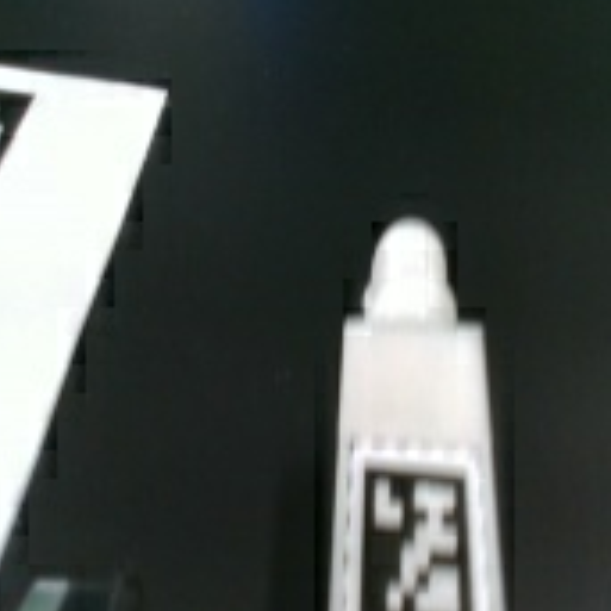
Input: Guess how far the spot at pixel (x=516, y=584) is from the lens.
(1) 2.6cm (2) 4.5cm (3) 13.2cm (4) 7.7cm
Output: 3
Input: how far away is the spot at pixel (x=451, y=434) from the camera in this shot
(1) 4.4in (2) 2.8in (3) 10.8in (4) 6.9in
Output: 1
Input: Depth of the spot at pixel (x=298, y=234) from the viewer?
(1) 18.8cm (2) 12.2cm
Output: 1
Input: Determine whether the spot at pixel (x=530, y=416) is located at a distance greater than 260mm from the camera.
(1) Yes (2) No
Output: 2
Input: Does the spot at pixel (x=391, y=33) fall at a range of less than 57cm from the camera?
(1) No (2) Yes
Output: 2
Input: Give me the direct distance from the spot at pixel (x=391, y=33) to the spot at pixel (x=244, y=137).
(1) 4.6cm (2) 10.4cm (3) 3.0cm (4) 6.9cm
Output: 4
